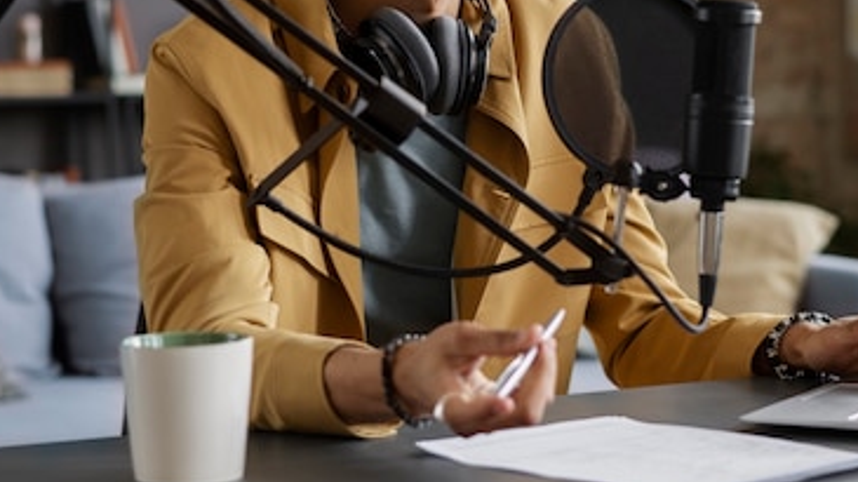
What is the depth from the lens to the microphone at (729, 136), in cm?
129.1
